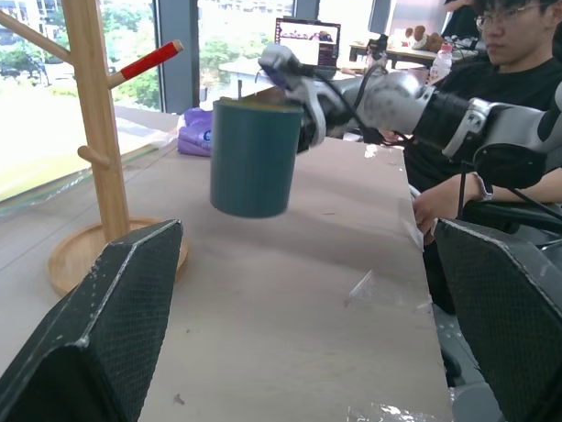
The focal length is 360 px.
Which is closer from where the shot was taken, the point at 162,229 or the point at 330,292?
the point at 162,229

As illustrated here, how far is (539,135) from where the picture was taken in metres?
0.33

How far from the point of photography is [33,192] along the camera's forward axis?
427 mm

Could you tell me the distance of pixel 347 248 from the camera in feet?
1.29

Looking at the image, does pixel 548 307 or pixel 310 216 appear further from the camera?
pixel 310 216

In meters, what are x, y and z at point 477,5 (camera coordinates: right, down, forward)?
(0.447, -0.470, 0.825)

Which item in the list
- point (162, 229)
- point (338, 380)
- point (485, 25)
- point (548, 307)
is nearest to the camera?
point (548, 307)

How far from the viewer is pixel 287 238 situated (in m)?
0.40

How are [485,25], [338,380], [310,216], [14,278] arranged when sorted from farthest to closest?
[485,25] > [310,216] > [14,278] > [338,380]

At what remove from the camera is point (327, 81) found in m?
0.39

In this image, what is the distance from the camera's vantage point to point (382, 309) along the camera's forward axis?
32.0 centimetres

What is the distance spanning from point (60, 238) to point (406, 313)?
347 mm

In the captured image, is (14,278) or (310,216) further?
(310,216)

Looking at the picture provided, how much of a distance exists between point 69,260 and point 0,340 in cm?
8.5

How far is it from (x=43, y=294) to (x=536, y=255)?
343 millimetres

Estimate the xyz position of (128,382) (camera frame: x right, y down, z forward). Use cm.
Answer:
(-2.8, 3.2, 6.6)

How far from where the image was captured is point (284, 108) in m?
0.32

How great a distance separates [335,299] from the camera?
1.065 feet

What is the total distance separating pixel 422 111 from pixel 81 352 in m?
0.39

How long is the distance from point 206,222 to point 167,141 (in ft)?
0.85

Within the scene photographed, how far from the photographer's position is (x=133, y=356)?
0.07m

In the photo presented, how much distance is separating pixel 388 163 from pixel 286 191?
33.6 centimetres

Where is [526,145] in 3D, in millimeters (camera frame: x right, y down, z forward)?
(225, -60, 333)
